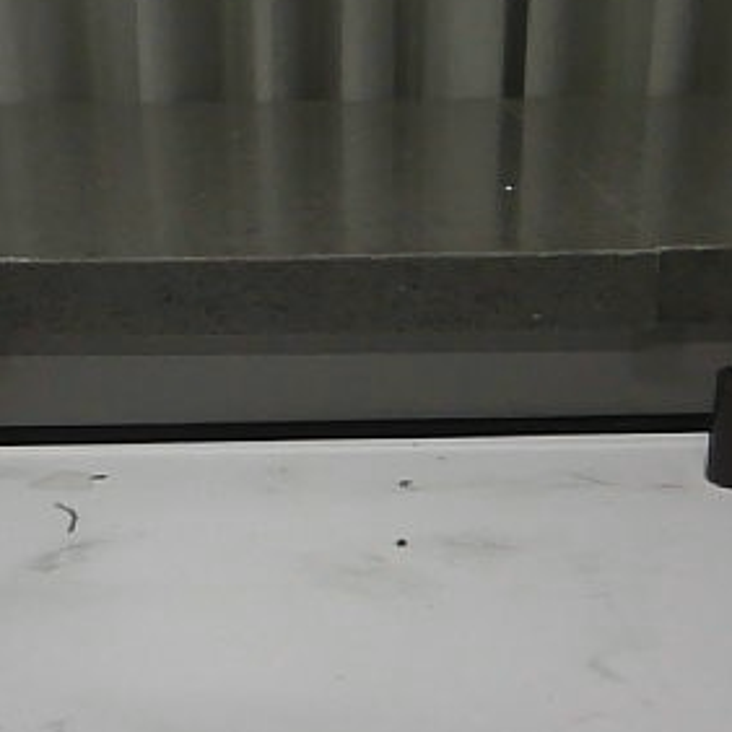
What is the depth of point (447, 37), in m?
1.209
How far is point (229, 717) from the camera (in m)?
0.428
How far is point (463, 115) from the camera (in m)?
1.211
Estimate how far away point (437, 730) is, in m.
0.420
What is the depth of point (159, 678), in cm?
45.3
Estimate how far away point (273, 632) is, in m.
0.482
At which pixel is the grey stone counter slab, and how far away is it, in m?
(471, 221), 1.242 m
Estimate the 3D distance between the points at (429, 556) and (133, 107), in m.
0.874
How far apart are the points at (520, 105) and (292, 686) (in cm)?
93.4
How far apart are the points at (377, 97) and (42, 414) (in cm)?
67.5
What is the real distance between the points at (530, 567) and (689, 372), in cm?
18.9
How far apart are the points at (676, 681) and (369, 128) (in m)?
0.887
